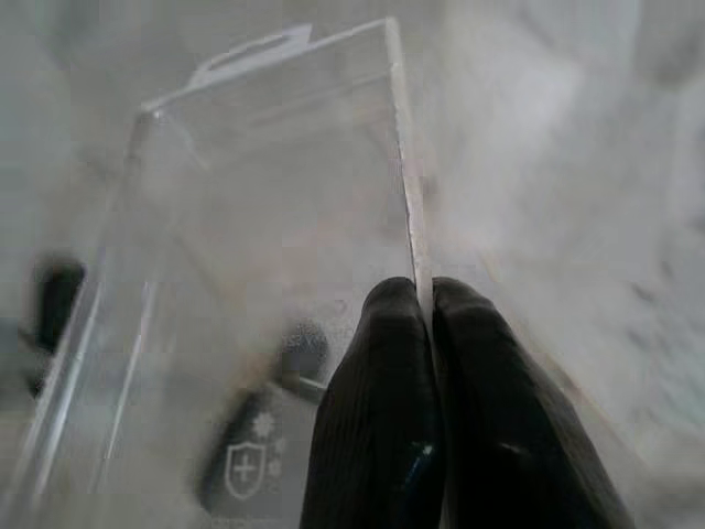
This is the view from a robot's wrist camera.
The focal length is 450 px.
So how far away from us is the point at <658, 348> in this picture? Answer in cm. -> 70.6 centimetres.
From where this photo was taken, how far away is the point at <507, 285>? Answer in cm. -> 68.1 centimetres.
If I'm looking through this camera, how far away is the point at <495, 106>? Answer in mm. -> 664 millimetres.
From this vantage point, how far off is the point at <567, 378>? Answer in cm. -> 68.4 centimetres.
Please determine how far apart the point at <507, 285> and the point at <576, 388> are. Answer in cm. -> 19.2 centimetres.
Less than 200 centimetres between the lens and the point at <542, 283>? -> Yes.
